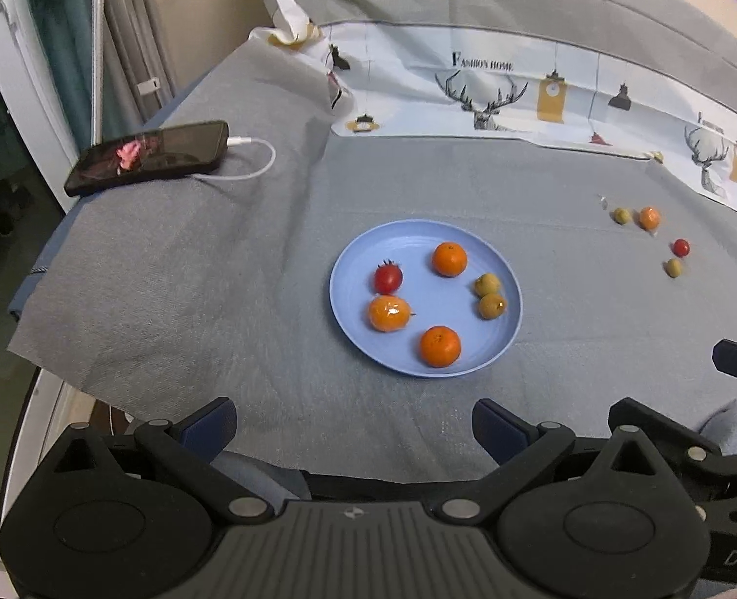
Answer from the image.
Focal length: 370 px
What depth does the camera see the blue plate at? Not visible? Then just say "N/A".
39.2 cm
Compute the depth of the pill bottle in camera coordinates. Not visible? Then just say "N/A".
N/A
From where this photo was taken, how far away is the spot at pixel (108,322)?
18.9 cm
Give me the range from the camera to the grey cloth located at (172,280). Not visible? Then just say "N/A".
22.8 cm
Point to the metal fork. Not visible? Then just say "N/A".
N/A
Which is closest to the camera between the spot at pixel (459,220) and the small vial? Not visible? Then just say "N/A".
N/A
